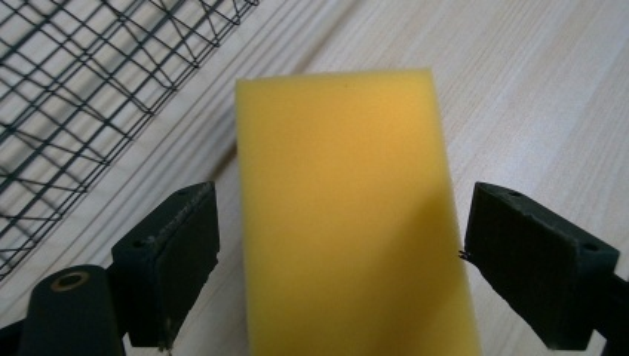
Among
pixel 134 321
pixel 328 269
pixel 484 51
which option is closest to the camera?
pixel 134 321

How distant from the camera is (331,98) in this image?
107 millimetres

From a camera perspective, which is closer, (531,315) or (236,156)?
(531,315)

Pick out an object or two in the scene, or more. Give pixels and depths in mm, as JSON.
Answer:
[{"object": "yellow rectangular foam sponge", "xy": [347, 206], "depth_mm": 101}]

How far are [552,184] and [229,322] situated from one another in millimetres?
149

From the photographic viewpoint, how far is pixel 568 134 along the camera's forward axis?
0.475 ft

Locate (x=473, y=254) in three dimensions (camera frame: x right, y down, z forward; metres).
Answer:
(0.047, 0.022, 0.092)

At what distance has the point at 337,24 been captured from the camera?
0.145 metres

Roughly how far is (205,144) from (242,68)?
37 mm

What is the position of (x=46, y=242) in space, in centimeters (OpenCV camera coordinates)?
(-10.3, 2.5, 12.3)

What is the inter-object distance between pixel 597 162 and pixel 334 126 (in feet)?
0.418

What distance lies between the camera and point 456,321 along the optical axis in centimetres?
9.7

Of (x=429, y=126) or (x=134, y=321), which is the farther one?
(x=429, y=126)

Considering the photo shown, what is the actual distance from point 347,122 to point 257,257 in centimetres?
5.2

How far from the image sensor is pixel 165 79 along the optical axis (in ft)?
0.447

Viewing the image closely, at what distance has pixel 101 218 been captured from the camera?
12.6 centimetres

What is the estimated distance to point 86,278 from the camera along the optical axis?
6.1cm

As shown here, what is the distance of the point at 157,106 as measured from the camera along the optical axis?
0.440 ft
